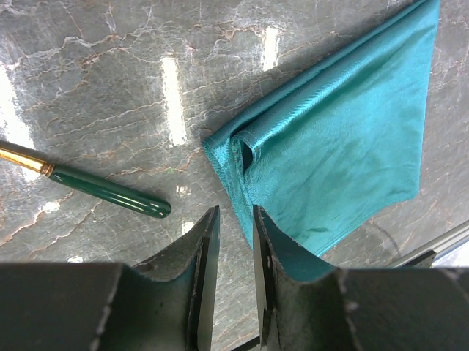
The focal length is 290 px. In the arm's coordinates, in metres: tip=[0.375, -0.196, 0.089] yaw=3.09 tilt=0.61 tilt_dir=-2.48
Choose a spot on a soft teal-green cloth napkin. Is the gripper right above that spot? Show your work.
Soft teal-green cloth napkin: pixel (325, 151)
Going straight down, the gripper lands at: (185, 156)
Gap right in the image: about 0.139 m
Gap up in the image: about -0.024 m
Image right, in the arm's axes = (cos(yaw), sin(yaw)) = (cos(3.09), sin(3.09)) = (-0.999, 0.052)
Image up, in the arm's axes = (-sin(yaw), cos(yaw)) = (-0.052, -0.999)
Move = gap right * image right + gap up * image up = 0.139 * (-0.999, 0.052) + (-0.024) * (-0.052, -0.999) = (-0.138, 0.031) m
Goal = tip + move = (0.375, -0.196) + (-0.138, 0.031) = (0.237, -0.165) m
Length of the move = sqrt((-0.138)^2 + 0.031^2) = 0.141 m
Lined up (within 0.02 m)? 0.141 >= 0.02, so no
